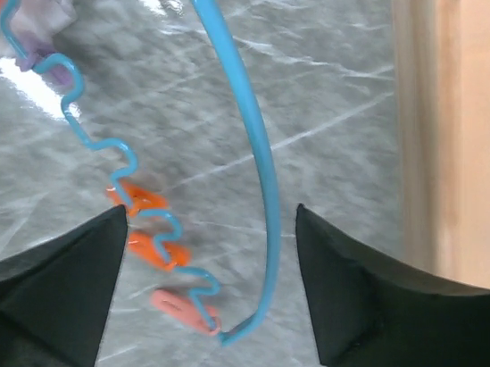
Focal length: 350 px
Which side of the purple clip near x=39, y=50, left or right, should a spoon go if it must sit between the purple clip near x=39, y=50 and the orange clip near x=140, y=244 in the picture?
Right.

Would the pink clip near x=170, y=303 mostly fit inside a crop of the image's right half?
No.

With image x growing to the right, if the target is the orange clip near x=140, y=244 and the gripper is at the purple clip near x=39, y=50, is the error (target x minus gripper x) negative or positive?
Positive.

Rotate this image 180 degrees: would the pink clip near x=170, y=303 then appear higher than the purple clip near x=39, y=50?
Yes.

